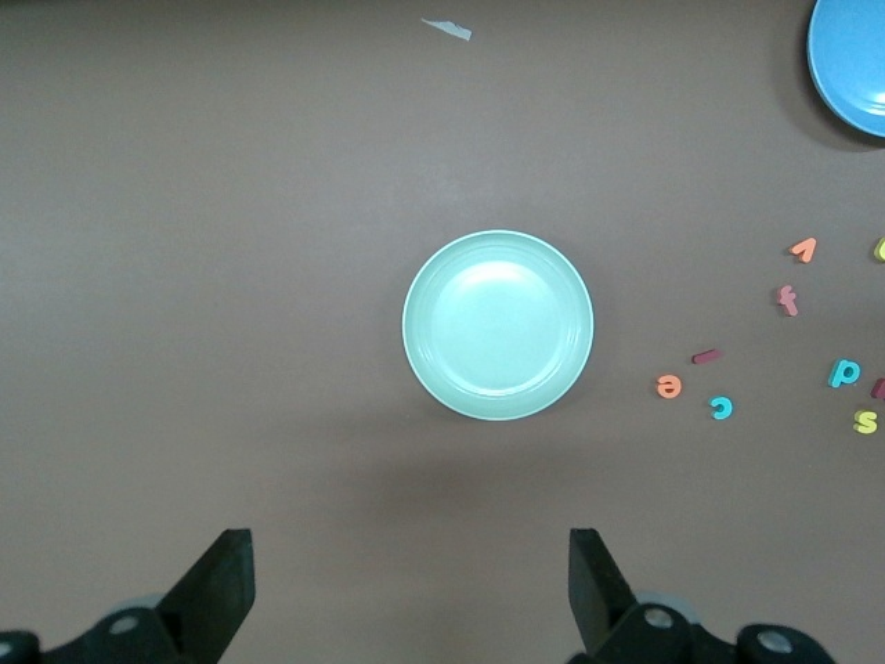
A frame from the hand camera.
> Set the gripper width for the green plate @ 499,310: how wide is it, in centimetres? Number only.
19.5
